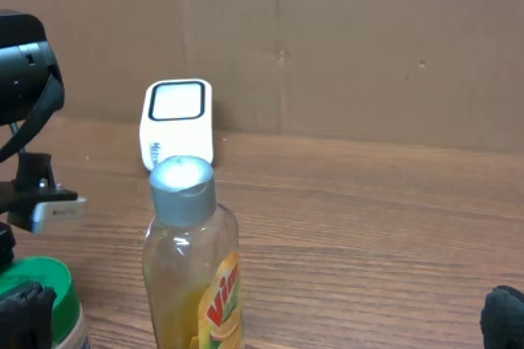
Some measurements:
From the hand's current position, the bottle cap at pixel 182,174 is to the left.
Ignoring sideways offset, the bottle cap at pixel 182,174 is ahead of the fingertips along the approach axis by eleven centimetres.
